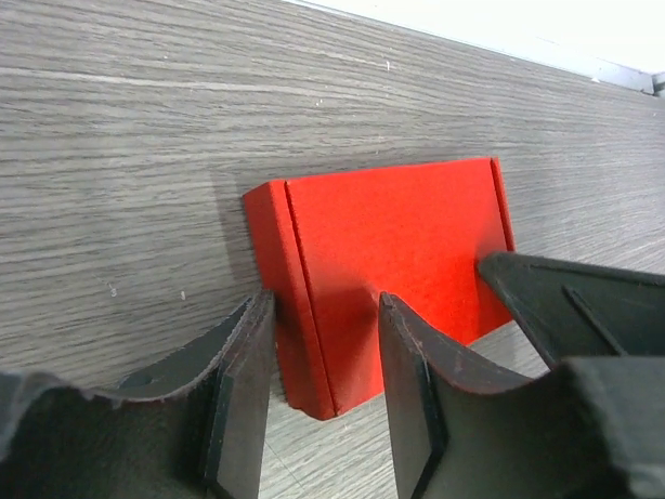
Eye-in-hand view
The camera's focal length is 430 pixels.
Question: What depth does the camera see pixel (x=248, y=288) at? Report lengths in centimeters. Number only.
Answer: 15

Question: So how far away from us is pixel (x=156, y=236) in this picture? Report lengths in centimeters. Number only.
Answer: 14

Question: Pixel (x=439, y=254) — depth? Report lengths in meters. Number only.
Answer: 0.18

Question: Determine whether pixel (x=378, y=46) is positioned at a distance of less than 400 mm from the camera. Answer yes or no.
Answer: yes

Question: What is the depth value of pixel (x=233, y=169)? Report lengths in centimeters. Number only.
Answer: 15

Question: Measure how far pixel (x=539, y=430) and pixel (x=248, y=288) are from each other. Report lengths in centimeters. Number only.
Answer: 12

